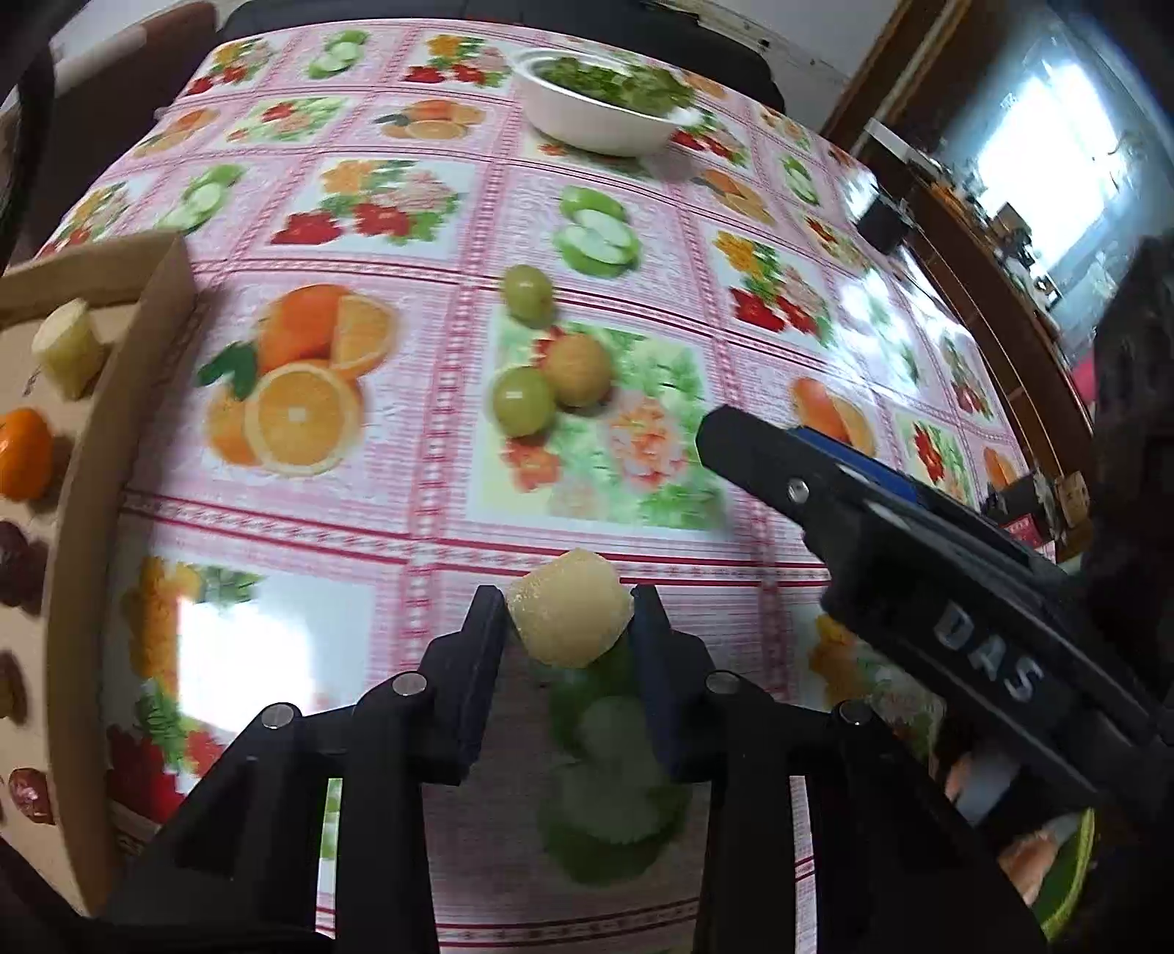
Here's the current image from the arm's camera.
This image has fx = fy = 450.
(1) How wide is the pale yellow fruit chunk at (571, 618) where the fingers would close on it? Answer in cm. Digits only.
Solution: 3.1
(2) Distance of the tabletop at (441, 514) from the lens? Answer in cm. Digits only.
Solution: 13.6
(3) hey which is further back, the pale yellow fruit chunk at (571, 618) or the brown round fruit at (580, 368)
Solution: brown round fruit
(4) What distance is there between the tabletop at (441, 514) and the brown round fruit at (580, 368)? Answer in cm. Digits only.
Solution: 6.7
